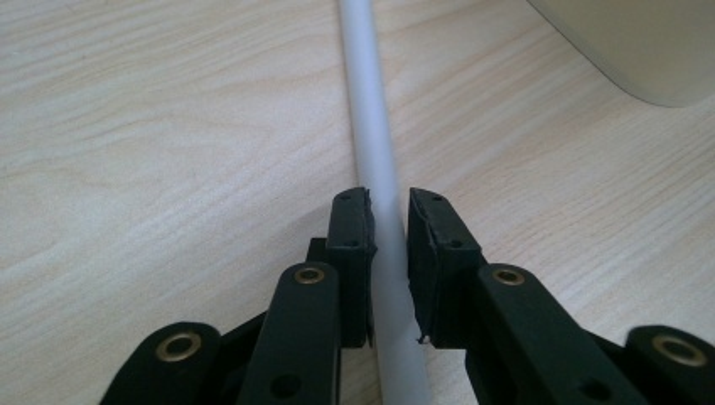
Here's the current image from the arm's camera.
**Question:** Compute the norm of the vector from the tub wall at x=641, y=43 to the rod at x=368, y=127. A rough figure will do.
**Answer:** 99mm

**Question:** What distance is the rod at x=368, y=127 from the camera at? A rough figure will do.
**Answer:** 113mm

**Question:** What's the camera depth reading for the tub wall at x=641, y=43? A rough figure will do.
**Answer:** 124mm

**Question:** What distance is the spot at pixel x=112, y=299 from the camera at? A rough figure will do.
**Answer:** 101mm

